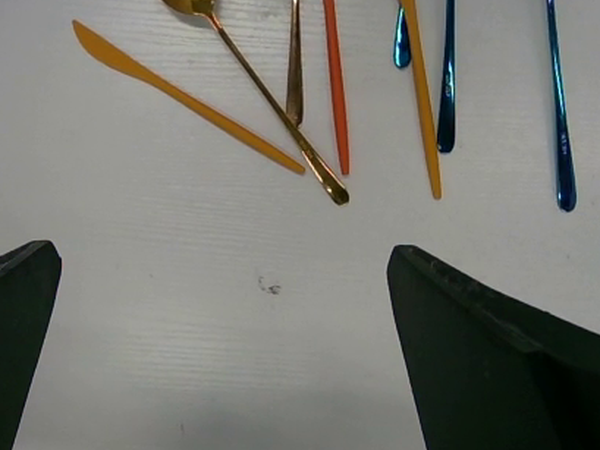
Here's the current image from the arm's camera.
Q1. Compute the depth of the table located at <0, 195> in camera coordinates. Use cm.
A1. The camera is 37.9 centimetres from the table located at <0, 195>.

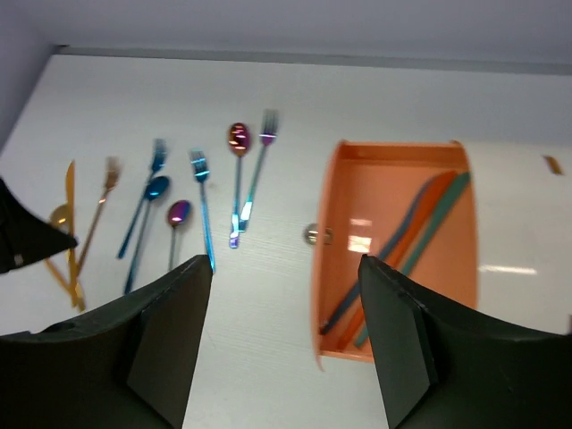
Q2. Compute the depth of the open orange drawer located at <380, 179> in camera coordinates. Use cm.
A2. The camera is 33.6 centimetres from the open orange drawer located at <380, 179>.

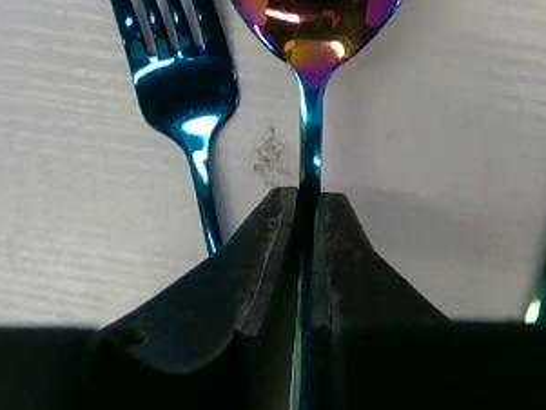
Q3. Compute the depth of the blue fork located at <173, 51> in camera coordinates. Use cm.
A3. The camera is 16.0 centimetres from the blue fork located at <173, 51>.

